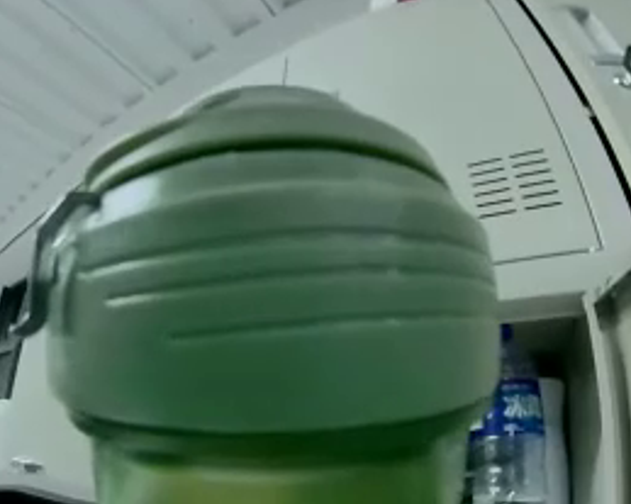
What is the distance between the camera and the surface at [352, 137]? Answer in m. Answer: From where the picture was taken, the surface at [352, 137] is about 0.06 m away.
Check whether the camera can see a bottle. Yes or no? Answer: Yes
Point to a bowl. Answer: I don't see any bowl in this image.
